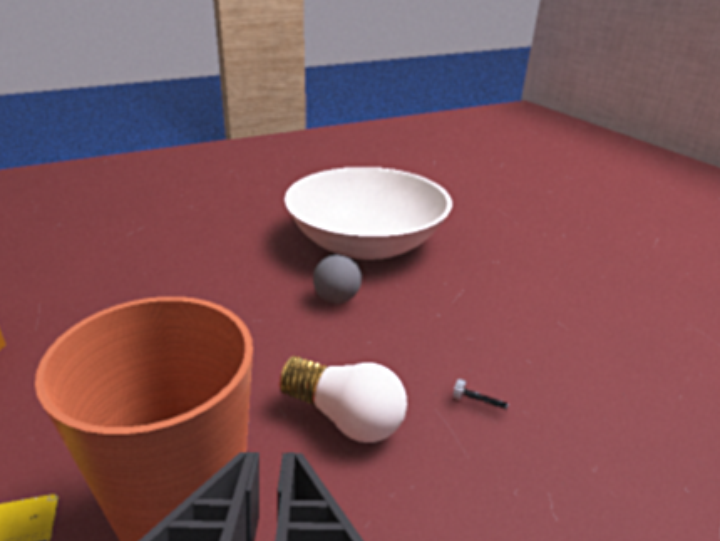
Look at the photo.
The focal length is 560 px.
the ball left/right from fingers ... Right 1 inch.
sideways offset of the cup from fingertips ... Left 3 inches.
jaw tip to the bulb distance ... 8 inches.
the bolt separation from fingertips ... 10 inches.
